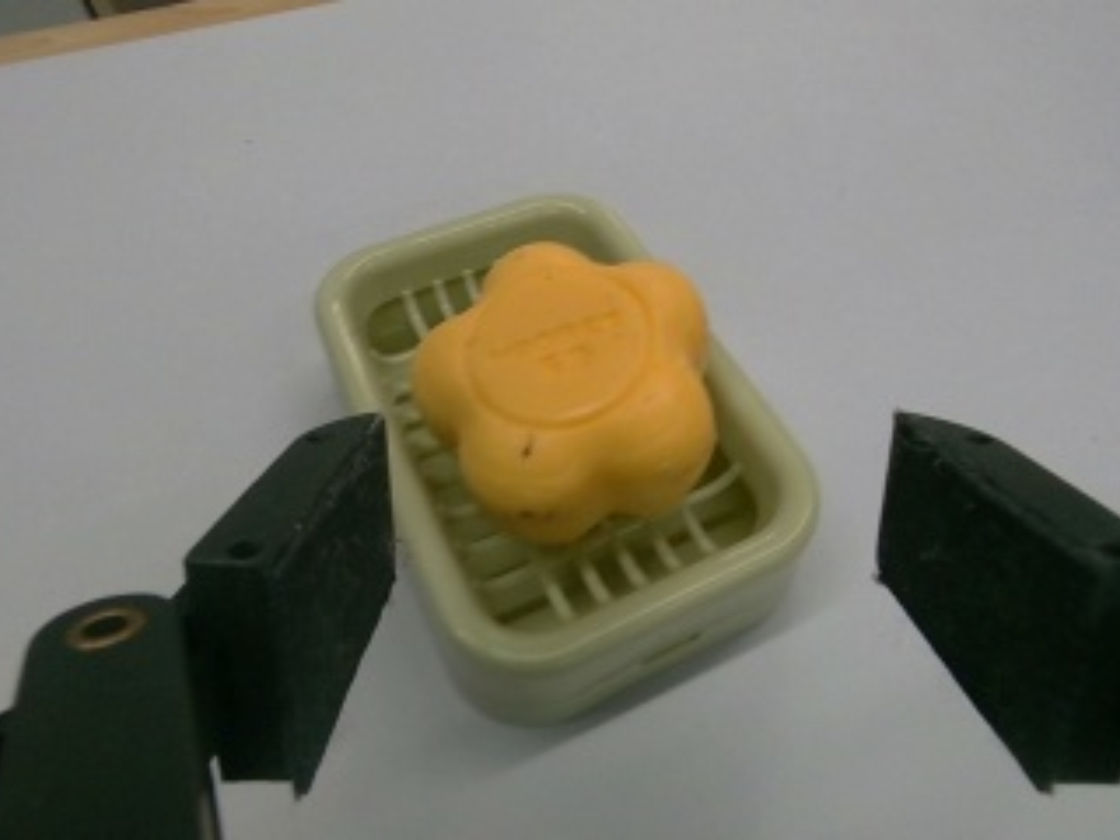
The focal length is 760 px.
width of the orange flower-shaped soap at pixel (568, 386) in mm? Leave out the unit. 61
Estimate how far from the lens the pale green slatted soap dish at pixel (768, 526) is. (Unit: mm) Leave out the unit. 155
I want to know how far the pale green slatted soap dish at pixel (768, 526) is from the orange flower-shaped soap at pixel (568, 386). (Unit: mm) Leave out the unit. 51
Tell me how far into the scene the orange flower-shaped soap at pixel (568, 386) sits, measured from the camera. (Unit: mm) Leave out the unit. 145
